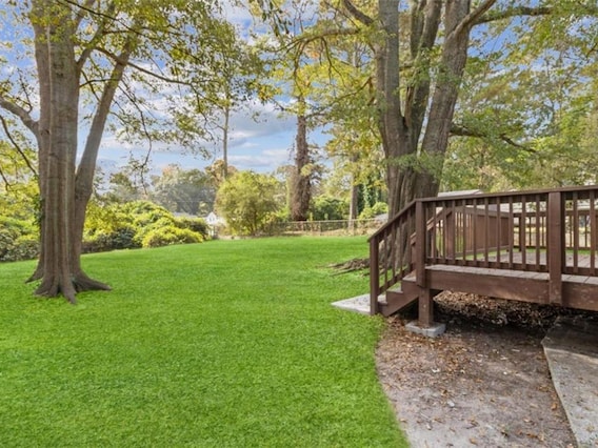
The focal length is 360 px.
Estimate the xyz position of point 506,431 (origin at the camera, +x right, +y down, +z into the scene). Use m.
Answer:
(1.22, 1.22, 2.09)

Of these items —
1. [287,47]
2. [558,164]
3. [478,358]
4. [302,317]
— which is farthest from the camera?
[558,164]

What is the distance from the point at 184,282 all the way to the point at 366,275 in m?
3.40

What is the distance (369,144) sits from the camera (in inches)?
370

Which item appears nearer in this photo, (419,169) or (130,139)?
(419,169)

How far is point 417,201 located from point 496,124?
4.97 m

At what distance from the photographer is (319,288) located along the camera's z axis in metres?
5.87

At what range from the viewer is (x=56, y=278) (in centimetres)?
531

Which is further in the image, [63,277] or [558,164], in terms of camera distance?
[558,164]

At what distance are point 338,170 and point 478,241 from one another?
11.6 metres

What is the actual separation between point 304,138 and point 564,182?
41.1 feet

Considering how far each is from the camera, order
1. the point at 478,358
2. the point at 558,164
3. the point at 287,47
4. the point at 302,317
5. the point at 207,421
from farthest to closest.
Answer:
the point at 558,164, the point at 287,47, the point at 302,317, the point at 478,358, the point at 207,421

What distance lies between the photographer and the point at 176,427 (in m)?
2.10

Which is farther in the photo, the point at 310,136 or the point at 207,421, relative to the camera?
the point at 310,136

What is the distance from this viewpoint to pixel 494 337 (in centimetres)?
374

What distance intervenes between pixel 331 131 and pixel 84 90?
5.91 metres

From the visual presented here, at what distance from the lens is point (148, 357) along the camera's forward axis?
3145 mm

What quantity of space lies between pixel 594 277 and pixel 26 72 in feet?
31.2

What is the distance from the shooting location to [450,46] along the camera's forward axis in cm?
625

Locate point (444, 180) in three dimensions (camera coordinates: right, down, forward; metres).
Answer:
(2.50, -0.75, 6.13)

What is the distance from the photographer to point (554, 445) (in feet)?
6.42

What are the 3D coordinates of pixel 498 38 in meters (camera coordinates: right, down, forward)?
(4.29, -4.00, 7.69)

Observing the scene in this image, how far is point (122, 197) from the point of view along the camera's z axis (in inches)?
374
